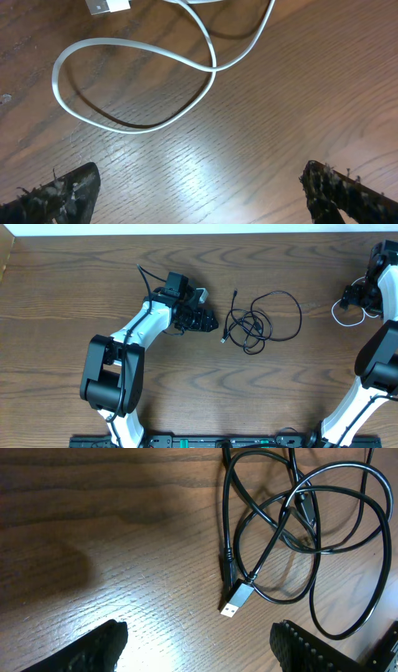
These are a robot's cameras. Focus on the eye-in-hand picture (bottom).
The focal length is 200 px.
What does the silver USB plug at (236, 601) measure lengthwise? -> Maybe 3.3 cm.
